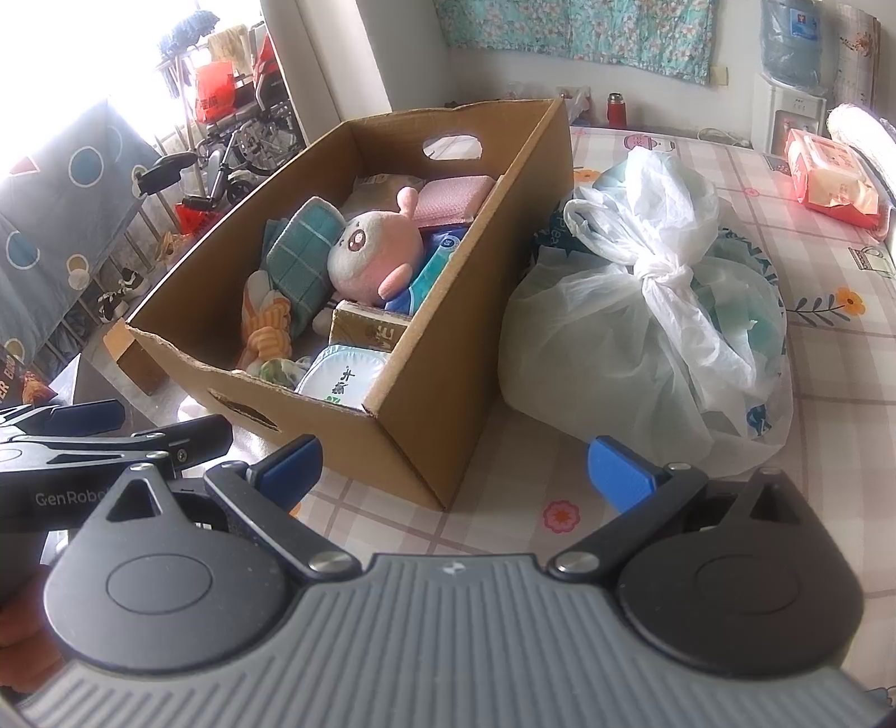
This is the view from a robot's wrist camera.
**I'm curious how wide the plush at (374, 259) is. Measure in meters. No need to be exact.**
0.09

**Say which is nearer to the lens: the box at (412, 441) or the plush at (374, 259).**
box

